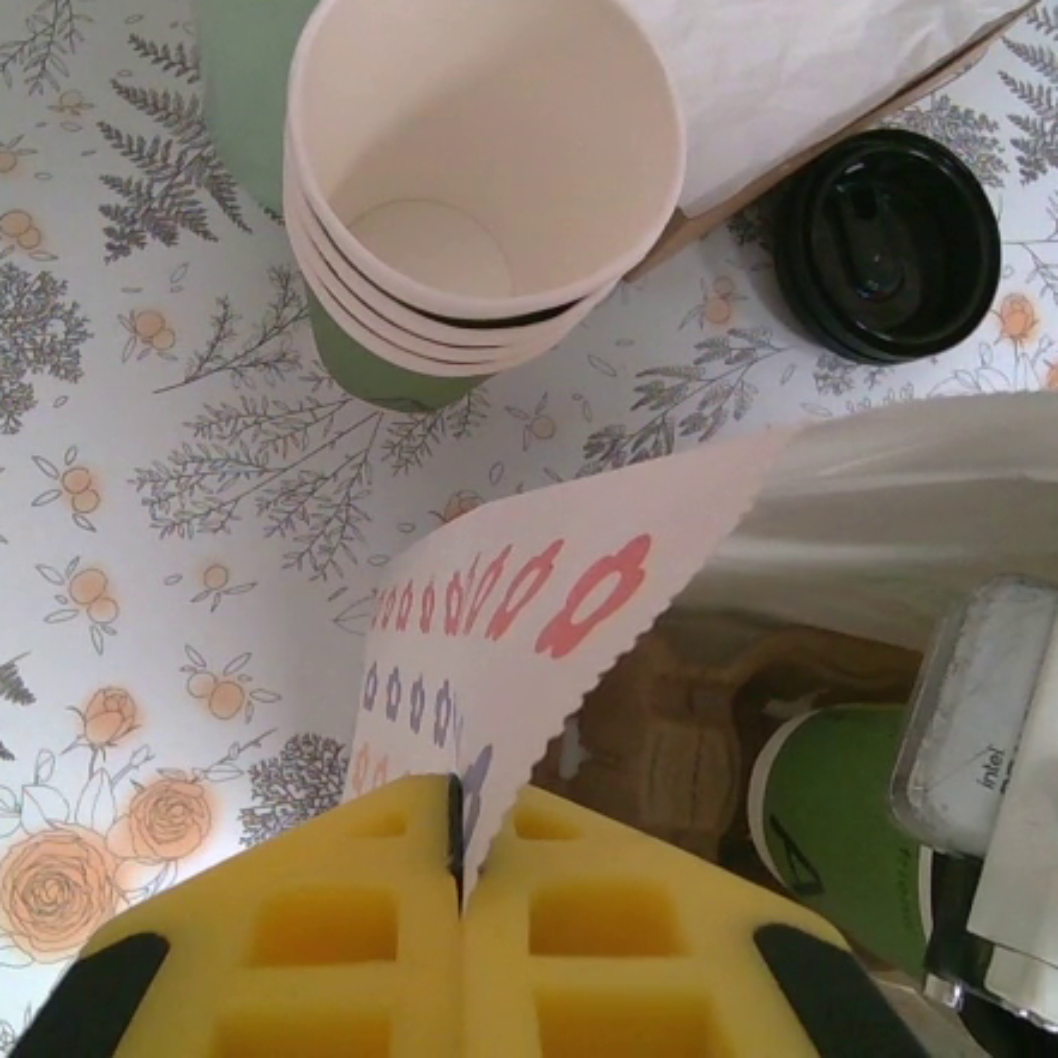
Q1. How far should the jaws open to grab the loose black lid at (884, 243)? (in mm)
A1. 92 mm

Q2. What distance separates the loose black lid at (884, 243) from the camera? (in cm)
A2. 38 cm

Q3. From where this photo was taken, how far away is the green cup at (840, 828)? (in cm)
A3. 24 cm

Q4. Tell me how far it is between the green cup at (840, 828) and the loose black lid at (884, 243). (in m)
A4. 0.24 m

